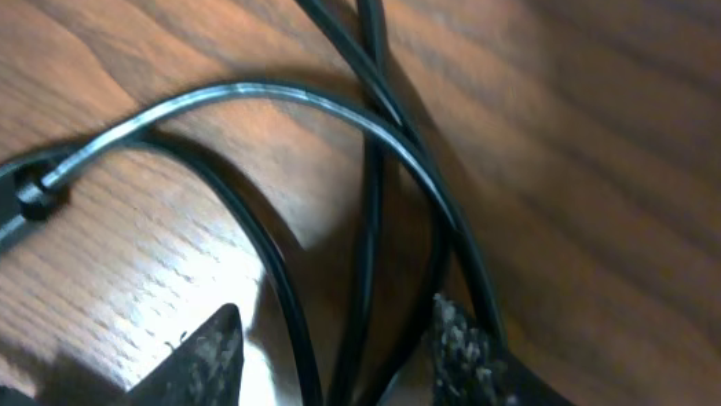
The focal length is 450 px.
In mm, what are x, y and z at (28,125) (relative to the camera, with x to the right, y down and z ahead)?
(-85, -20, 107)

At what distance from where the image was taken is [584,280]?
3.89 inches

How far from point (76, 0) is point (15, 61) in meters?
0.023

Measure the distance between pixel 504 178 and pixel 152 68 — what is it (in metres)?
0.087

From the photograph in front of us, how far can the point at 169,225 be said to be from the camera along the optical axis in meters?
0.105

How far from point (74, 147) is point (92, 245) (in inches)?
0.97

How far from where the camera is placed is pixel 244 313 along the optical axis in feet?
0.342

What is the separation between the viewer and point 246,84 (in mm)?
100

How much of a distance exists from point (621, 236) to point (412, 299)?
46 mm

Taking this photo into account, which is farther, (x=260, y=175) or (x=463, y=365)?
(x=260, y=175)

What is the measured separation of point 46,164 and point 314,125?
0.069 m

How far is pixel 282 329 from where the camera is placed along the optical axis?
10.4 centimetres

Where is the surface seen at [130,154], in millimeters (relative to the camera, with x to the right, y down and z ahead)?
(-57, -12, 105)

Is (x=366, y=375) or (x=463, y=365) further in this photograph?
(x=366, y=375)

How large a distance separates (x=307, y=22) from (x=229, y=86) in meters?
0.023

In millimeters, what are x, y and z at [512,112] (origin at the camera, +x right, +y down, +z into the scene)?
(33, -20, 99)

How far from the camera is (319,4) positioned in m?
0.099

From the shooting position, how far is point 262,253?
0.331 ft

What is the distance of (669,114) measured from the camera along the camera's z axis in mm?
97

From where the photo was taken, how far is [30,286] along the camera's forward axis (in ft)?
0.355
